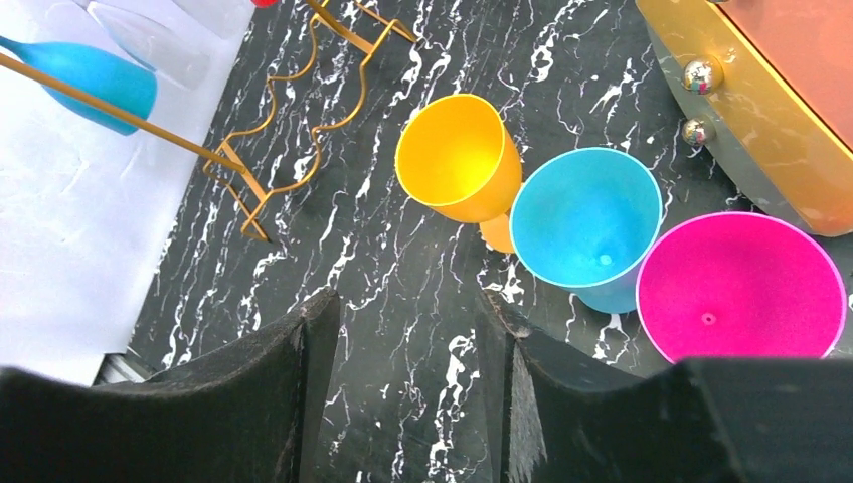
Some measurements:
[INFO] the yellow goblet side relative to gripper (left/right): Right.
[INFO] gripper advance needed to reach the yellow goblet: 8in.
